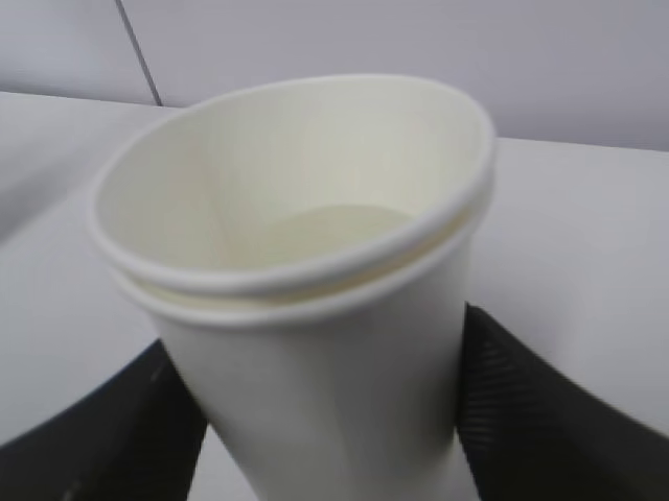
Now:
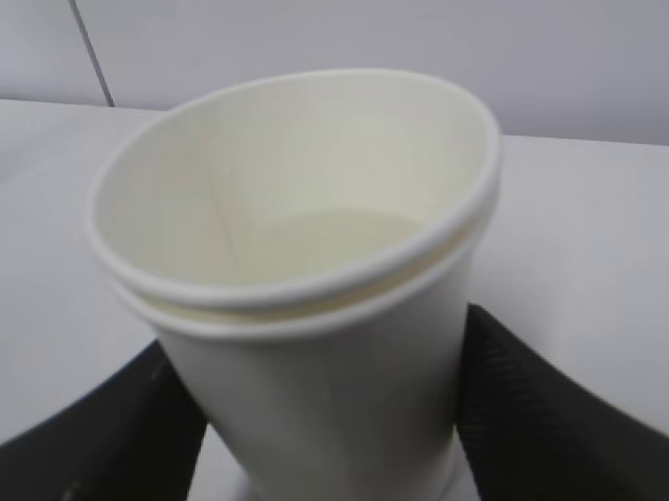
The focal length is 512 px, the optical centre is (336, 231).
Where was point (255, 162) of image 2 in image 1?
[328, 232]
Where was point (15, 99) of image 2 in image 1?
[64, 96]
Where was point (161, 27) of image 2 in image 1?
[205, 32]
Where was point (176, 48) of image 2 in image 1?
[220, 52]
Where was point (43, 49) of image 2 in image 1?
[90, 50]
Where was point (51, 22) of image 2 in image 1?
[98, 25]
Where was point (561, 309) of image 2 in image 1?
[607, 339]
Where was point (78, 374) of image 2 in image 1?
hidden
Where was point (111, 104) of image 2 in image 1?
[158, 103]
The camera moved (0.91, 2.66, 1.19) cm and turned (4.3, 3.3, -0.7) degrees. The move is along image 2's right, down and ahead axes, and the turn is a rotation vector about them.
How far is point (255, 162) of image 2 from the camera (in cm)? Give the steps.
In image 1: (328, 232)
Lens distortion: small
With the camera's turn undone = (328, 232) rotated by (-4.3, -3.3, 0.7) degrees = (298, 270)
Shift in y = 270 - 162 = 108 px
Pixels from centre = 270 - 231 = 39 px
Depth = (focal length × move down - pixels from centre × move ahead) / shift = (512 × 2.66 - 39 × 1.19) / 108 = (1361.92 - 46.41) / 108 = 1315.51 / 108 = 12.2 cm
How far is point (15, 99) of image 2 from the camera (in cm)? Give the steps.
In image 1: (64, 96)
Lens distortion: small
With the camera's turn undone = (64, 96) rotated by (-4.3, -3.3, 0.7) degrees = (32, 129)
Shift in y = 129 - 99 = 30 px
Pixels from centre = 129 - 231 = -102 px
Depth = (focal length × move down - pixels from centre × move ahead) / shift = (512 × 2.66 - (-102) × 1.19) / 30 = (1361.92 - (-121.38)) / 30 = 1483.3 / 30 = 49.4 cm
